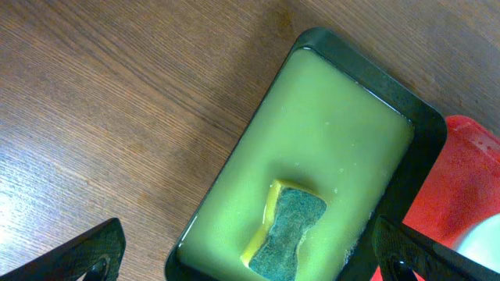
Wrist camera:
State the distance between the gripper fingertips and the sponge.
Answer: Around 16.1 cm
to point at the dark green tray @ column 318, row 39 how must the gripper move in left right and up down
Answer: 6.6 cm right, then 5.3 cm up
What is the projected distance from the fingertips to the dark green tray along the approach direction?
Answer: Around 19.4 cm
